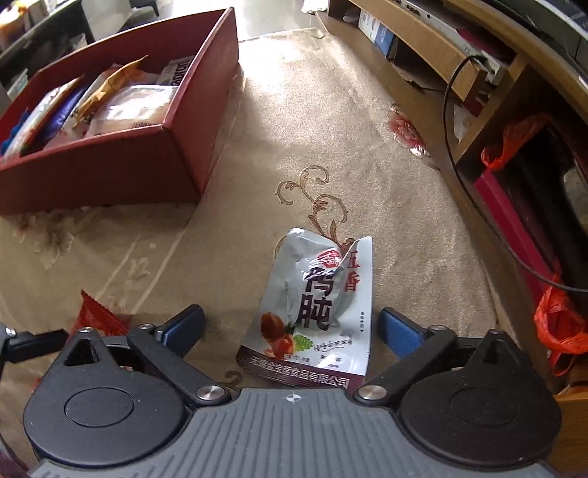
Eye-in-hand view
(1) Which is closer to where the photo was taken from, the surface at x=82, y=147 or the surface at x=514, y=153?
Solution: Between the surface at x=82, y=147 and the surface at x=514, y=153, the one closer to the camera is the surface at x=82, y=147.
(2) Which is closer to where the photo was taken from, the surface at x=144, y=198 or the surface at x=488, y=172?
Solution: Between the surface at x=144, y=198 and the surface at x=488, y=172, the one closer to the camera is the surface at x=144, y=198.
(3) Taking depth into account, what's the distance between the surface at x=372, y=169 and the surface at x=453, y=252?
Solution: The distance separating the surface at x=372, y=169 and the surface at x=453, y=252 is roughly 8.2 cm.
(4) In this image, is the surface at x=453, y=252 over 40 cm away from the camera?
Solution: no
